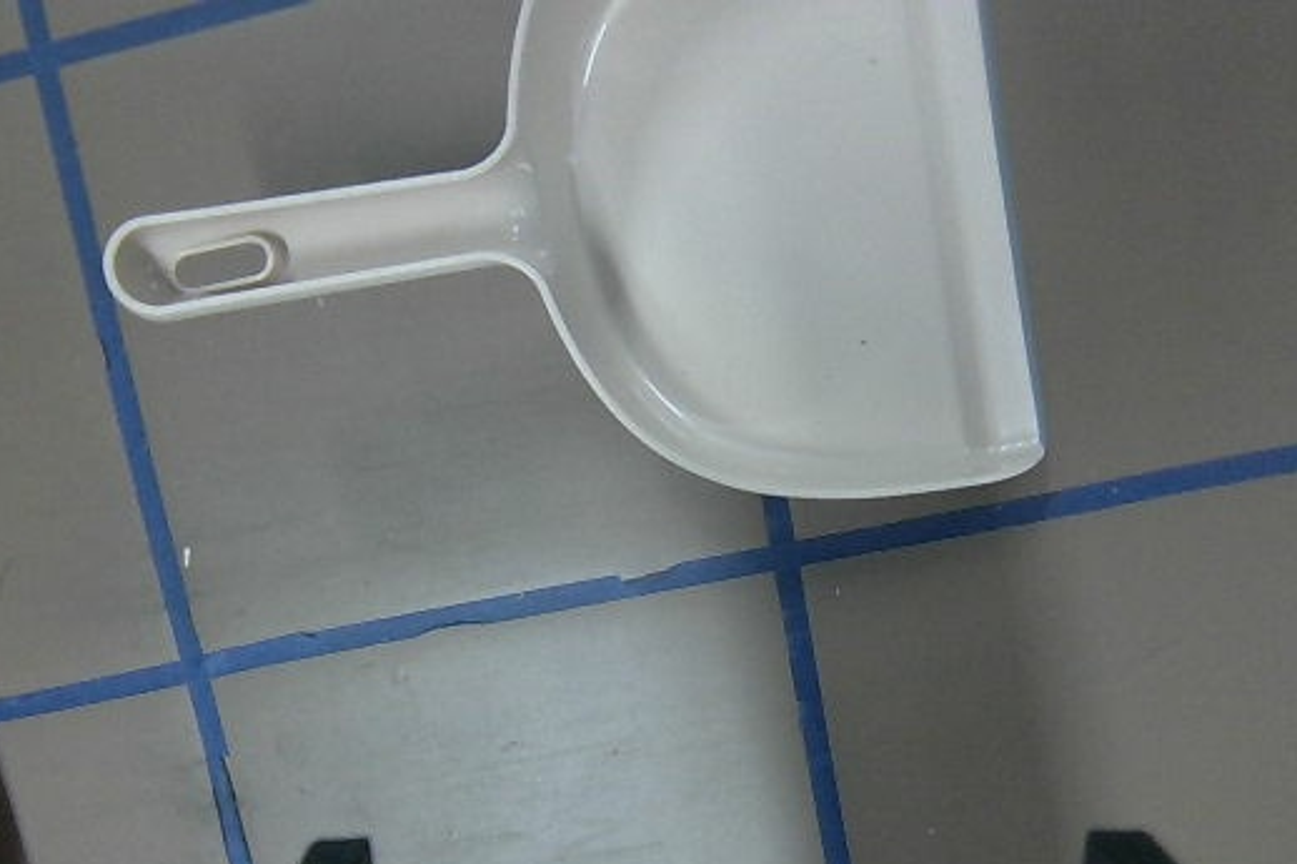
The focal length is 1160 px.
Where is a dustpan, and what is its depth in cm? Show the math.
Pixel: (797, 254)
Edges: (106, 250), (1015, 250)
Span in the image = 1015 - 106 = 909 px
Physical span ≈ 30.6 cm
Distance from the camera = focal length · physical span / span in the image = 1160 · 30.6 / 909 = 39.0 cm
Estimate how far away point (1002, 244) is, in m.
0.417
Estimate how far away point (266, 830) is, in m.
0.467
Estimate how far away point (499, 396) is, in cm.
44.8
